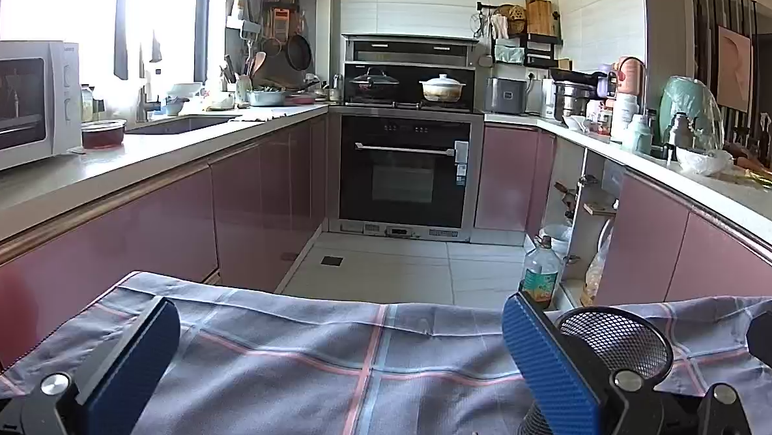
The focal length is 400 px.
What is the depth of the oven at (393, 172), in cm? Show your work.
Actual size ≈ 84.3 cm
Edge pixels: (337, 168), (478, 178)
Apparent size = √((478 - 337)² + (178 - 168)²) = 141 px
Distance from the camera = focal length · actual size / apparent size = 400 · 84.3 / 141 = 239.1 cm
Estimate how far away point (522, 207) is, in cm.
224.6
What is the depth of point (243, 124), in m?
1.320
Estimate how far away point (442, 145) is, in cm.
225.6
